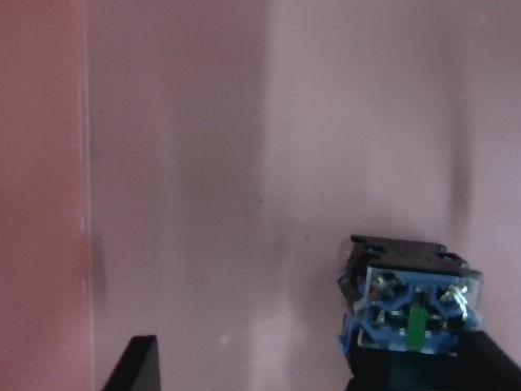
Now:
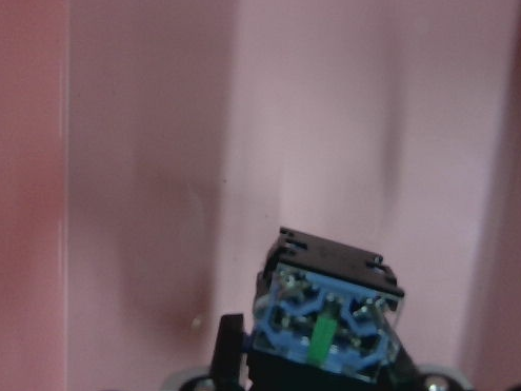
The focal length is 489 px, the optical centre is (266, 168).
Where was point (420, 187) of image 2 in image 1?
[485, 192]
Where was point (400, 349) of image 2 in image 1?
on the gripper
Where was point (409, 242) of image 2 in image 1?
[474, 256]
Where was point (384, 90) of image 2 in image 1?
[441, 84]
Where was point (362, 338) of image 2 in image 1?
moved
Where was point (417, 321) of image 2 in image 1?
hidden
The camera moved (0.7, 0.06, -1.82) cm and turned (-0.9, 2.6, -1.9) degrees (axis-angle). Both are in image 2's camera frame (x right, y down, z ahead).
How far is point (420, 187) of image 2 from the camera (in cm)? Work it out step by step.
Match in image 1: (485, 192)
Lens distortion: small
With the camera's turn undone = (485, 192) rotated by (0.9, -2.6, 1.9) degrees = (458, 191)
Disparity in x = 458 − 420 = 38 px
Pixels from centre = 458 − 266 = 192 px
Depth = (focal length × move right − pixels from centre × move ahead) ÷ disparity = (489 × 0.7 − 192 × (-1.82)) ÷ 38 = (342.3 − (-349.44)) ÷ 38 = 691.74 ÷ 38 = 18.2 cm
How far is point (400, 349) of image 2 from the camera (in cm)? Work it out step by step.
Match in image 1: it moves with the camera, so can't triangulate
Depth ≈ 13.1 cm
